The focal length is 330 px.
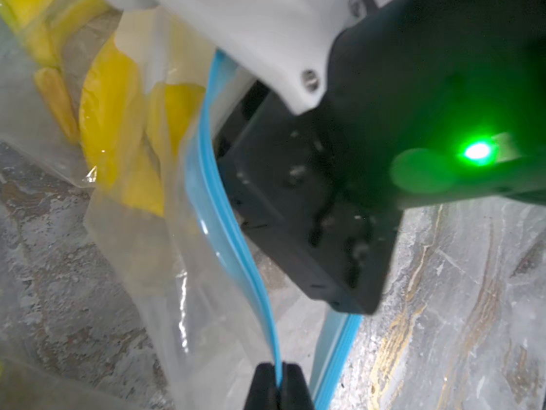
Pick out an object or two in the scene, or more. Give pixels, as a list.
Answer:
- clear zip-top bag (206, 276)
- blue zip strip (216, 205)

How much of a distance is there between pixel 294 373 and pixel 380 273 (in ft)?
0.137

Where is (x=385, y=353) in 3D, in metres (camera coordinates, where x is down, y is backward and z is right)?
(0.086, -0.204, 0.070)

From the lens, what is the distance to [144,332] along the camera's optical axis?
7.17 inches

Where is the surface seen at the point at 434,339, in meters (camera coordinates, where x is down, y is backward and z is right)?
(0.082, -0.213, 0.106)

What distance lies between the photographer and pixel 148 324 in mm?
184

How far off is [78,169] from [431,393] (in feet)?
0.828

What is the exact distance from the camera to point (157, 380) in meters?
0.176

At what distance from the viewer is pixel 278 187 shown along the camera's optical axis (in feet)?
0.303

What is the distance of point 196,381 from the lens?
179mm

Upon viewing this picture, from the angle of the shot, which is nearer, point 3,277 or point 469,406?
point 3,277

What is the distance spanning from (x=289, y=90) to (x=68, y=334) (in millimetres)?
170

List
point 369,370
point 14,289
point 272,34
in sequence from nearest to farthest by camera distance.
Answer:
point 272,34, point 14,289, point 369,370

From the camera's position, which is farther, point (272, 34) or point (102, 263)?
point (102, 263)

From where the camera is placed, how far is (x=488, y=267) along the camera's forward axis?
24.0 cm

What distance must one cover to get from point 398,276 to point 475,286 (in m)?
0.061

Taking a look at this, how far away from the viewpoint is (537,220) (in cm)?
26.4

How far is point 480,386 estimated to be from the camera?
209 millimetres
